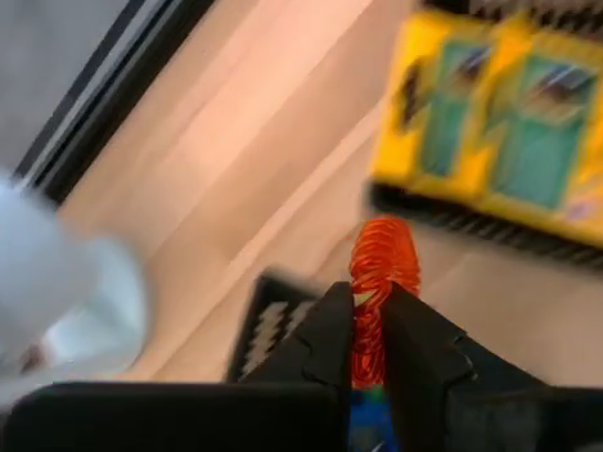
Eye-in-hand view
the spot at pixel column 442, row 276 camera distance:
8.2 in
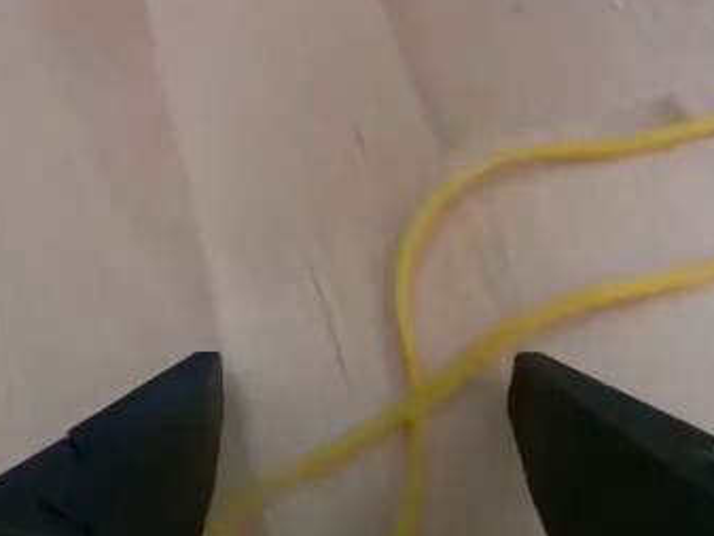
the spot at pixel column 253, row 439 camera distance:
4.3 in
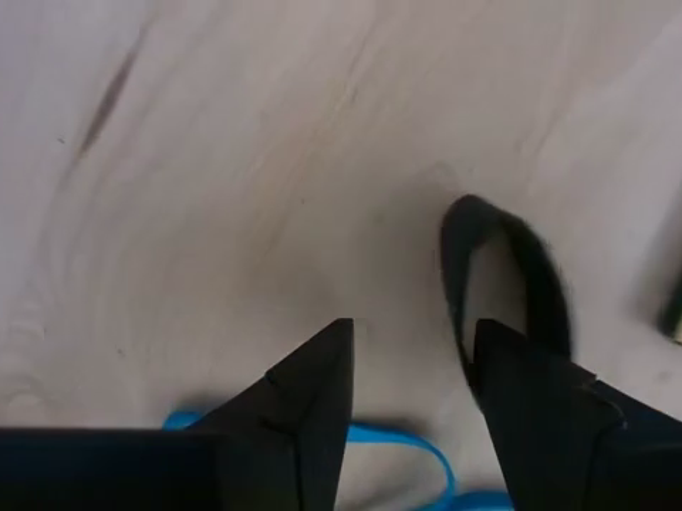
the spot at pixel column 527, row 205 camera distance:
4.3 in
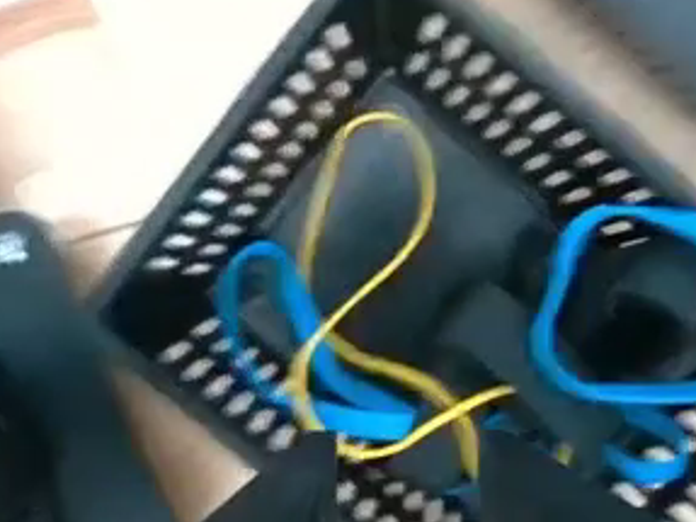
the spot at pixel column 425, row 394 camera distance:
8.3 in
